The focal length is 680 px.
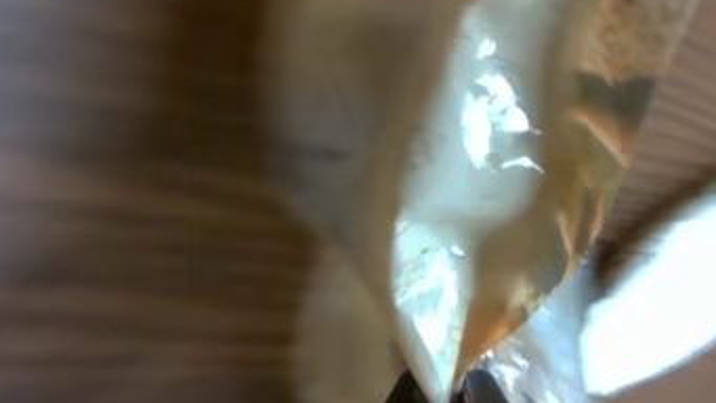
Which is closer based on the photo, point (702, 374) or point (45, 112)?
point (45, 112)

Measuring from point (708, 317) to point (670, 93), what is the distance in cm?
11.3

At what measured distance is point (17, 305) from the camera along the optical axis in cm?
15.3

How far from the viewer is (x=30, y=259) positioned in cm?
15.3

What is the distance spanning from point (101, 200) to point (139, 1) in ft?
0.149

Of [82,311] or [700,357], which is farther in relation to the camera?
[700,357]

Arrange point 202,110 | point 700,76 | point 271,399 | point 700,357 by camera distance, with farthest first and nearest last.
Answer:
1. point 700,357
2. point 700,76
3. point 271,399
4. point 202,110

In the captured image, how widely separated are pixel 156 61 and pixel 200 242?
0.046 metres

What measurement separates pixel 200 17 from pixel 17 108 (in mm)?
45

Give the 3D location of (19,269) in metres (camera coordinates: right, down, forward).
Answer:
(-0.069, 0.014, 0.152)

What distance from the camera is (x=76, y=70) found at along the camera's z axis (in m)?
0.152

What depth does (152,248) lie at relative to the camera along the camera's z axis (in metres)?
0.170

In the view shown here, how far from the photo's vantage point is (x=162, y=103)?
0.165m

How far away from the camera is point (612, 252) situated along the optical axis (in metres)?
0.299

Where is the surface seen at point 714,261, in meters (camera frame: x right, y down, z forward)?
(0.176, 0.030, 0.317)

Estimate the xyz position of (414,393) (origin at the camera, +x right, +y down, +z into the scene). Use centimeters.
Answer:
(0.7, 2.3, 8.5)

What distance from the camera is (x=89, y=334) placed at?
0.164 meters

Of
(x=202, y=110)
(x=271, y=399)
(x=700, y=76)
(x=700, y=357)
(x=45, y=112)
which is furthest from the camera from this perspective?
(x=700, y=357)

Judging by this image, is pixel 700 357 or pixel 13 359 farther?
pixel 700 357

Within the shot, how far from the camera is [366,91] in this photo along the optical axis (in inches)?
8.17

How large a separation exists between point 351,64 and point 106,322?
0.095 metres

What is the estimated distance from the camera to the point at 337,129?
0.660 ft
